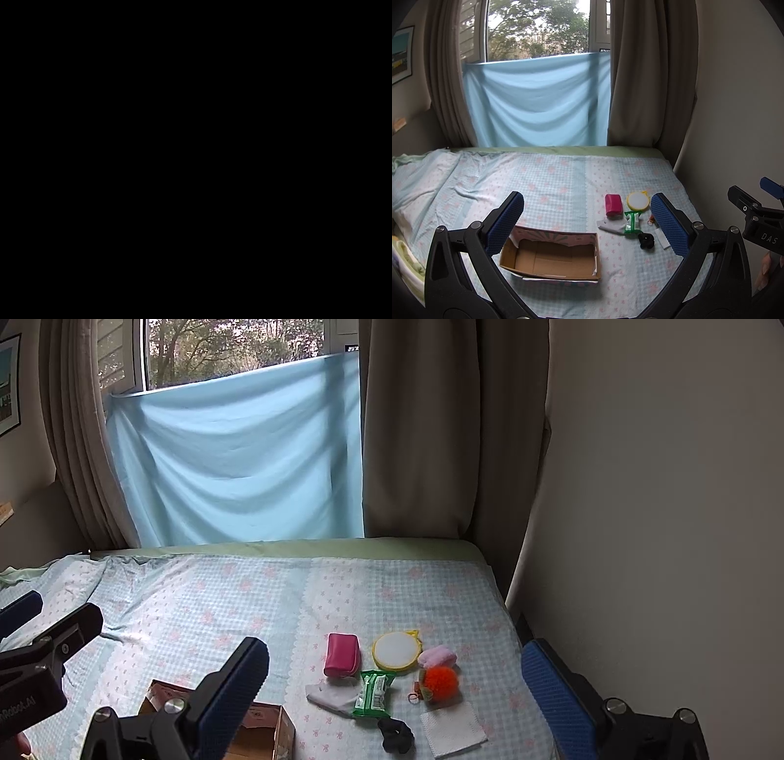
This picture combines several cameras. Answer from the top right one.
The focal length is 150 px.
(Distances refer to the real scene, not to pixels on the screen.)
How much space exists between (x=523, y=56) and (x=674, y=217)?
1.220 metres

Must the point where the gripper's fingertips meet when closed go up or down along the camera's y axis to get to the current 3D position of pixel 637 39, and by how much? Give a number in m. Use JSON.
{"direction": "up", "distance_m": 0.653}

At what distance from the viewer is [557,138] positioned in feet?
4.141

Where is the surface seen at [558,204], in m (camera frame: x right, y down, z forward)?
(-0.138, 0.250, 0.657)

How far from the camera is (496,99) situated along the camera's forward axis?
103.5 centimetres

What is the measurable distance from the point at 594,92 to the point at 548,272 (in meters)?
1.102

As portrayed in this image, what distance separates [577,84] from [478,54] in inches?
35.82

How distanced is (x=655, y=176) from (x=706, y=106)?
1.767 feet

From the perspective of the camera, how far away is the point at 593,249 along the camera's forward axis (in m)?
0.479

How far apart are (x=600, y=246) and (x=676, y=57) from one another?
3.528ft

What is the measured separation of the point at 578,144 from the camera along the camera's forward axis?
1.304 m

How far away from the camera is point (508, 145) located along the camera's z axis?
50.58 inches

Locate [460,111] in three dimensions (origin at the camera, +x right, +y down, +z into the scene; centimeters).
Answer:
(-101.3, -31.0, 85.7)

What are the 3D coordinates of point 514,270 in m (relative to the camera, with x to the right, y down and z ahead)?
(-0.226, 0.364, 0.307)

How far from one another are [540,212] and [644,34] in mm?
1058

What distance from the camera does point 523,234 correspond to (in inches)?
18.41

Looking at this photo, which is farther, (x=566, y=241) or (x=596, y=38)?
(x=596, y=38)

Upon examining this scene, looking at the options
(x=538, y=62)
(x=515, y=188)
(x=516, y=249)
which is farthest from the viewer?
(x=538, y=62)

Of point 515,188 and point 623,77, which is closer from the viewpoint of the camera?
point 515,188

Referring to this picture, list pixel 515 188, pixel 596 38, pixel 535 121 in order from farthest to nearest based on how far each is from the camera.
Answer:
1. pixel 535 121
2. pixel 596 38
3. pixel 515 188

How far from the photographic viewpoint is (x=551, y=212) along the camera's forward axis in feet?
2.021

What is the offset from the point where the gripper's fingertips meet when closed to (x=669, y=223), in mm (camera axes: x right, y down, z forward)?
(55, 15, -49)

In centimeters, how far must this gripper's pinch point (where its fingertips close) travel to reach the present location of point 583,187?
63.5

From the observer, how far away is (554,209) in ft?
2.082

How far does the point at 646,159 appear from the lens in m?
0.912

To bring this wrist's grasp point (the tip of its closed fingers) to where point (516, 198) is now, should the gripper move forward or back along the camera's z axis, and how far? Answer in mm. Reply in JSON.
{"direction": "back", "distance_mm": 28}

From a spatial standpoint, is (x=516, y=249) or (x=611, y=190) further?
(x=611, y=190)
